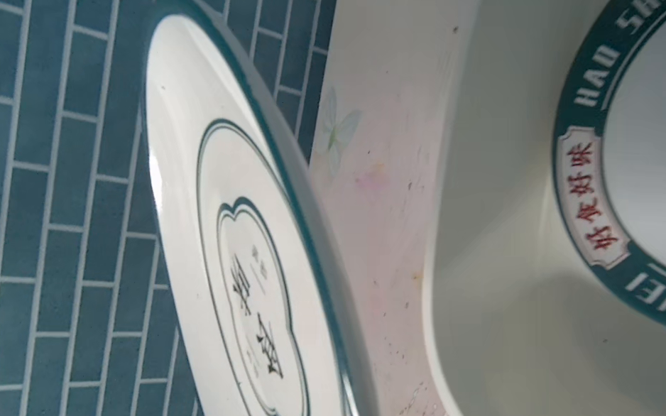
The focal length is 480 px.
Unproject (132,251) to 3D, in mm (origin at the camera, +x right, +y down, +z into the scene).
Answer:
(-250, 52, 627)

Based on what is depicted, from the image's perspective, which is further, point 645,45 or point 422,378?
point 422,378

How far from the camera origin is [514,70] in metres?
0.253

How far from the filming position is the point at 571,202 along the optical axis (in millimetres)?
263

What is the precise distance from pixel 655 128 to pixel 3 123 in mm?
607

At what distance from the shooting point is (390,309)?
0.451 metres

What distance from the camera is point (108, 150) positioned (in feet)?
1.957

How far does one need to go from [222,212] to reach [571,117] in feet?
0.675

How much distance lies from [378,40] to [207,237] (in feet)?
1.343

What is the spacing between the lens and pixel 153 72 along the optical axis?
176 mm

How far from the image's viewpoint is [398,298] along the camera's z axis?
1.449ft

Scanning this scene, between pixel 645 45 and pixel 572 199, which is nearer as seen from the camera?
pixel 645 45

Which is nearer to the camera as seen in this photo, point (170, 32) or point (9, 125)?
point (170, 32)

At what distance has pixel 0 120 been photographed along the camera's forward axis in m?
0.545

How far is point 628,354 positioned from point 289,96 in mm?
535

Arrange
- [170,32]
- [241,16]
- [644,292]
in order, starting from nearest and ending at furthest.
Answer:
[170,32]
[644,292]
[241,16]

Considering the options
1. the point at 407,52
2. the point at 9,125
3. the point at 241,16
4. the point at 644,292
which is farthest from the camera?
the point at 241,16

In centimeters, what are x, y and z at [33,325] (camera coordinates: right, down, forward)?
(-34.9, 13.0, 59.2)

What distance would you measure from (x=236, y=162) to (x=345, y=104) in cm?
46.3

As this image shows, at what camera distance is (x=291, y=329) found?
133 mm

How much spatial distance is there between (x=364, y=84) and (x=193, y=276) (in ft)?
1.288

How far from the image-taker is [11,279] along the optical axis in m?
0.574

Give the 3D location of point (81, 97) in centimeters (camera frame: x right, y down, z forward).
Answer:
(-28.5, -11.7, 57.4)
